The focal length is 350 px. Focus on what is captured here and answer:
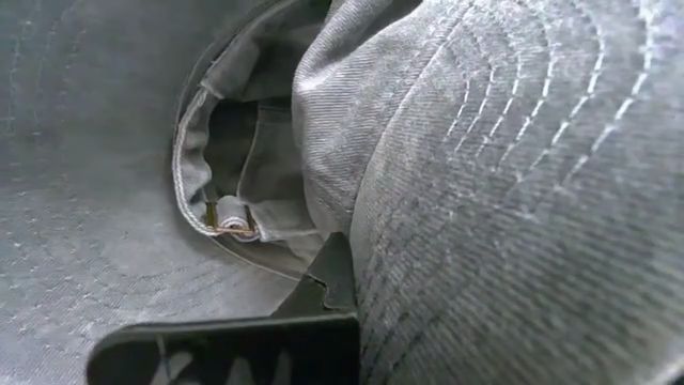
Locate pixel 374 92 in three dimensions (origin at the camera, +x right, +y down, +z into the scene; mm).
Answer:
(10, -35, 117)

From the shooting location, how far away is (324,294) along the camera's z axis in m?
0.068

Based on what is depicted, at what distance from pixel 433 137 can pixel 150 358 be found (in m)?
0.078

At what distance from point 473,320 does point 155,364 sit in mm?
46

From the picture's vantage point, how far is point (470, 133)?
0.083 metres

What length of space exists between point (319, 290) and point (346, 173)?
0.058 meters

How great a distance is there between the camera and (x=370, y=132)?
117mm

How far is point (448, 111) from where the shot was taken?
90 millimetres

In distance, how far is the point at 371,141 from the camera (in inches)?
4.56

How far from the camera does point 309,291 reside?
6.9cm

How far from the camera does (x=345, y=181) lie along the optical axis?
4.75 inches

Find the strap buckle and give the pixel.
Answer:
(231,222)

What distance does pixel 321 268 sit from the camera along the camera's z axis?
80 mm

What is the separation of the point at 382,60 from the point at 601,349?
10.1 centimetres

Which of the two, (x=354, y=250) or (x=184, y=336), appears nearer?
(x=184, y=336)

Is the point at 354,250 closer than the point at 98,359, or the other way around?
the point at 98,359

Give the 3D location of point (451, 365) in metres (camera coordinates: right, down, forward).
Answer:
(0.016, 0.025, 0.051)
